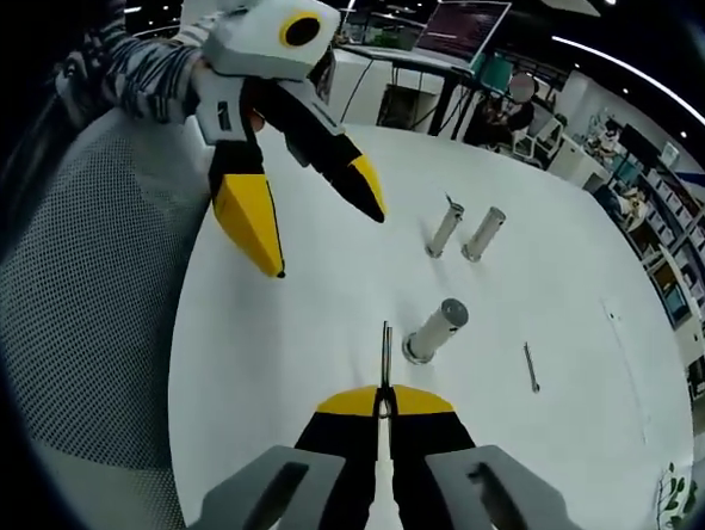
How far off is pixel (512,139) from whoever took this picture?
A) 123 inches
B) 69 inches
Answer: B
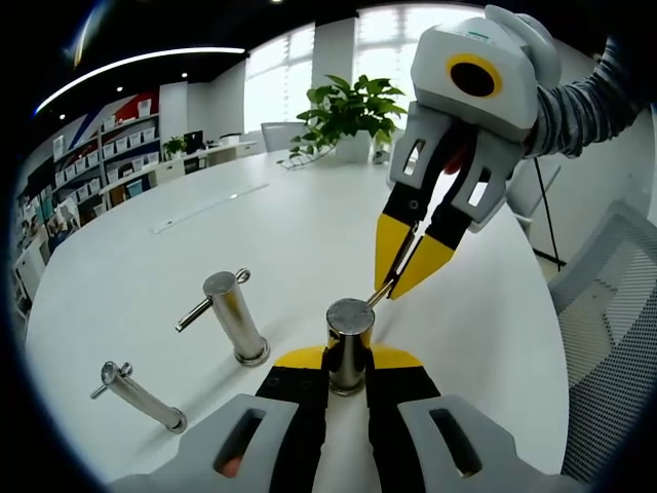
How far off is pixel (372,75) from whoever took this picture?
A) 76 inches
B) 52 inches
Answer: A
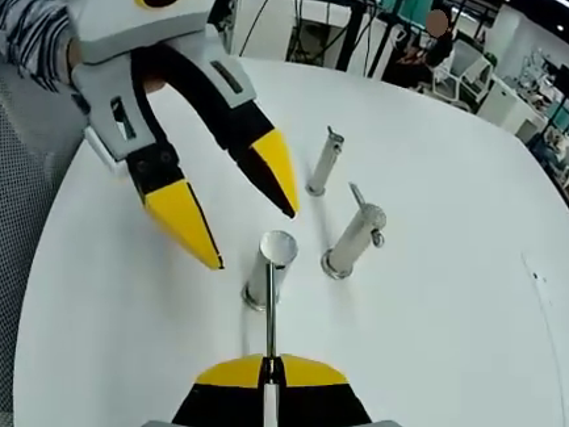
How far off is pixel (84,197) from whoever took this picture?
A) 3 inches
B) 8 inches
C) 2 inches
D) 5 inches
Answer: B
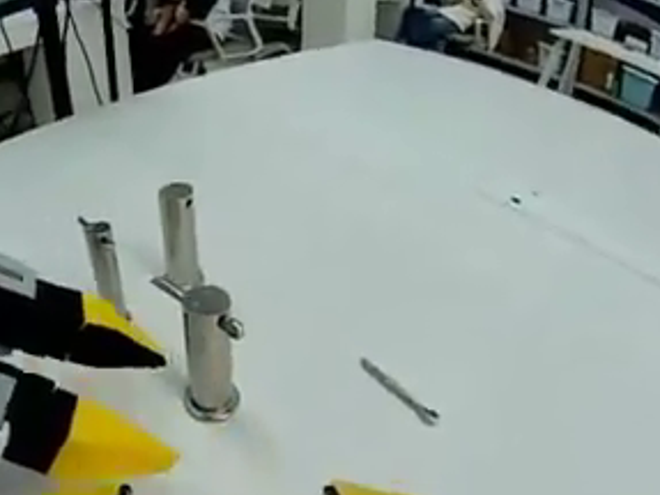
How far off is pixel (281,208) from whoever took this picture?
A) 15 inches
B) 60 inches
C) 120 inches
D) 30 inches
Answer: A
